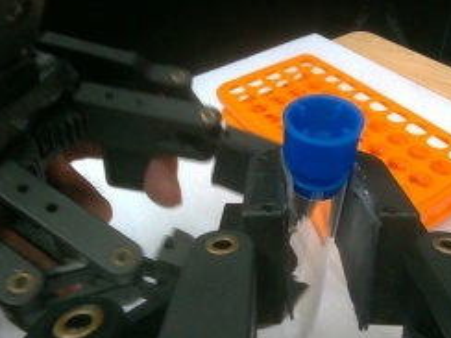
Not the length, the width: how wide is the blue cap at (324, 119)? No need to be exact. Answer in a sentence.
To fit around the blue cap at (324, 119), the fingers should spread 12 mm.

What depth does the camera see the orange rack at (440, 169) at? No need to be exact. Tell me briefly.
The depth at the orange rack at (440, 169) is 310 mm.

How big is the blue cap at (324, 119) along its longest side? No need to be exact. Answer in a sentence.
Measured end to end, the blue cap at (324, 119) is approximately 19 mm.

